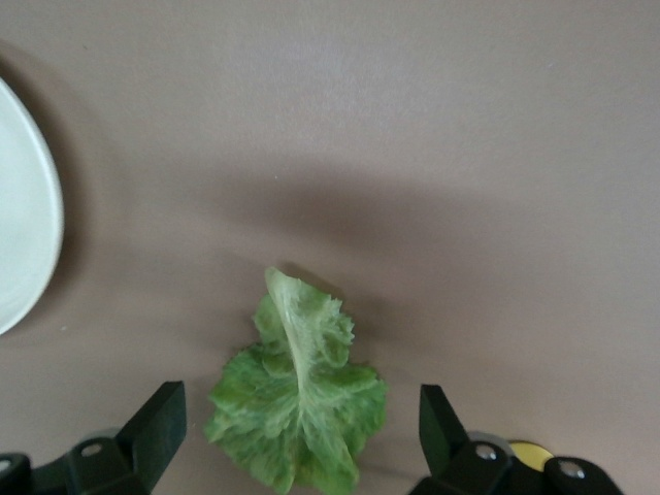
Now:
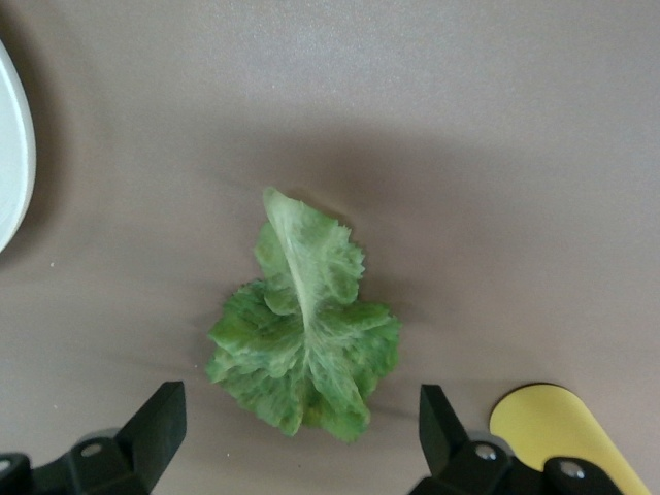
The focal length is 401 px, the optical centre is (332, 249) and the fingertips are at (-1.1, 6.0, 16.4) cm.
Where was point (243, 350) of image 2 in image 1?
[241, 411]
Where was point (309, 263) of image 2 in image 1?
[304, 332]
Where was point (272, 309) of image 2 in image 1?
[269, 372]
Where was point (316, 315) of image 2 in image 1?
[309, 378]
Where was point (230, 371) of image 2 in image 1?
[227, 431]
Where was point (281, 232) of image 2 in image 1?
[280, 306]
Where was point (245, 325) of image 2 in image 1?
[243, 387]
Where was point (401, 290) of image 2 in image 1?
[388, 354]
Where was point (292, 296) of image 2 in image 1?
[288, 360]
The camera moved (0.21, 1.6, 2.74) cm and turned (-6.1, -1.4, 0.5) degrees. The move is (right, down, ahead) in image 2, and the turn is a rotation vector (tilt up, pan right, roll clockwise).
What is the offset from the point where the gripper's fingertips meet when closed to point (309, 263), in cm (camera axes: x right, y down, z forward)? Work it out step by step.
In image 1: (304, 332)
Lens distortion: small
Corrected for the turn = (304, 332) rotated by (6.1, 1.4, -0.5) degrees = (315, 288)
Disparity in y = 288 - 263 = 25 px
Pixels from centre = 288 - 249 = 39 px
Depth = (focal length × move down - pixels from centre × move ahead) / disparity = (401 × 1.6 - 39 × 2.74) / 25 = (641.6 - 106.86) / 25 = 534.74 / 25 = 21.4 cm
Right of the camera = (x - centre x) × depth / focal length = (309 - 332) × 21.4 / 401 = -1.2 cm
Down from the camera = (y - centre y) × depth / focal length = (263 - 249) × 21.4 / 401 = 0.7 cm
From the fingertips = (right, down, depth) - fingertips = (-1.2, 0.7, 21.4) - (-1.1, 6.0, 16.4) = (-0.1, -5.3, 5.0) cm
Is that point where the fingertips would close? no
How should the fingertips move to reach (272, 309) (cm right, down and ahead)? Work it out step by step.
In image 1: (269, 372)
Lens distortion: small
Corrected for the turn = (269, 372) rotated by (6.1, 1.4, -0.5) degrees = (281, 327)
Disparity in y = 327 - 309 = 18 px
Pixels from centre = 327 - 249 = 78 px
Depth = (focal length × move down - pixels from centre × move ahead) / disparity = (401 × 1.6 - 78 × 2.74) / 18 = (641.6 - 213.72) / 18 = 427.88 / 18 = 23.8 cm
Right of the camera = (x - centre x) × depth / focal length = (272 - 332) × 23.8 / 401 = -3.6 cm
Down from the camera = (y - centre y) × depth / focal length = (309 - 249) × 23.8 / 401 = 3.6 cm
From the fingertips = (right, down, depth) - fingertips = (-3.6, 3.6, 23.8) - (-1.1, 6.0, 16.4) = (-2.5, -2.4, 7.4) cm
Is that point where the fingertips would close? no
